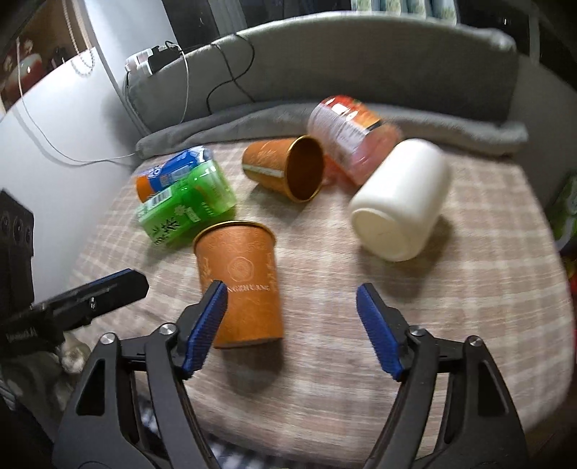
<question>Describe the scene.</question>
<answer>A black and blue gripper reaches over a table with a checked cloth. Several cans, cups and bottle-like items in orange, green, blue, white and pink lie or stand on it. Behind the table is a grey padded backrest, with a thin cable hanging at the left.</answer>
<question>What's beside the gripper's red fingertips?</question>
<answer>The fingertips are blue, not red; an orange cup-like container is beside the left one.</answer>
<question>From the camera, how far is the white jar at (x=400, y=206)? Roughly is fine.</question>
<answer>14 centimetres.</answer>
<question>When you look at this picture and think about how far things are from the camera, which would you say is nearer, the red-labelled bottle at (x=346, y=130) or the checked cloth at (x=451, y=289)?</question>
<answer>The checked cloth.</answer>
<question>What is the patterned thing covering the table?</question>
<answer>A checked tablecloth</answer>
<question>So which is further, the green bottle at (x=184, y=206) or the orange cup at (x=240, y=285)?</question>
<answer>The green bottle.</answer>
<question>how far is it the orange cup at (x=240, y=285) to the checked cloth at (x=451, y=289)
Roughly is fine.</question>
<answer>18 centimetres.</answer>
